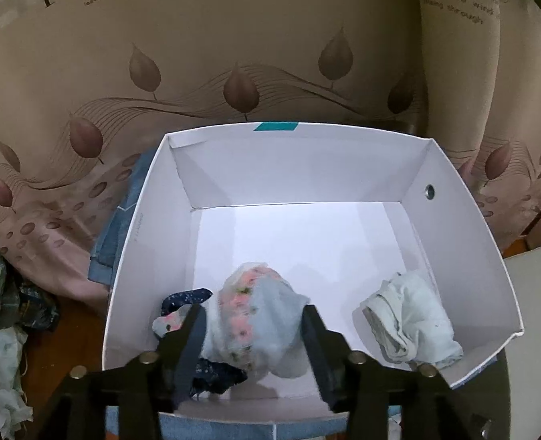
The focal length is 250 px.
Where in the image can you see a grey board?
(533, 327)

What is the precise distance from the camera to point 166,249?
202 mm

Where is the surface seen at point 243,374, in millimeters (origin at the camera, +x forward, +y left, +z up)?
(170, 20, -125)

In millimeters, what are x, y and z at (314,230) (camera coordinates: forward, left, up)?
(280, -51, -11)

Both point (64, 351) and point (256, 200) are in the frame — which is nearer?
point (256, 200)

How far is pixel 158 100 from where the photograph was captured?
1.156ft

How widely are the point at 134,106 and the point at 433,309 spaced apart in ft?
1.624

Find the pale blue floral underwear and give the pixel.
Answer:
(256, 320)

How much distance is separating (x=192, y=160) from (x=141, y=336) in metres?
0.174

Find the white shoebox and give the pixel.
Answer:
[144,256]

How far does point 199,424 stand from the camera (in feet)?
0.489

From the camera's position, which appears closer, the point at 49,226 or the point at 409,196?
the point at 409,196

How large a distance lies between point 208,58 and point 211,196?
21.7 centimetres

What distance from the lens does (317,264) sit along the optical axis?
0.836 feet

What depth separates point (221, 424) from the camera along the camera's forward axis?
15.1cm

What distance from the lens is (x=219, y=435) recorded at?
0.144m

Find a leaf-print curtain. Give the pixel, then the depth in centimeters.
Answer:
(216, 67), 31.7 centimeters

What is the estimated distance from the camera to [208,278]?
241 mm

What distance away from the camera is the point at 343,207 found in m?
0.300

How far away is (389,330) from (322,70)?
354mm
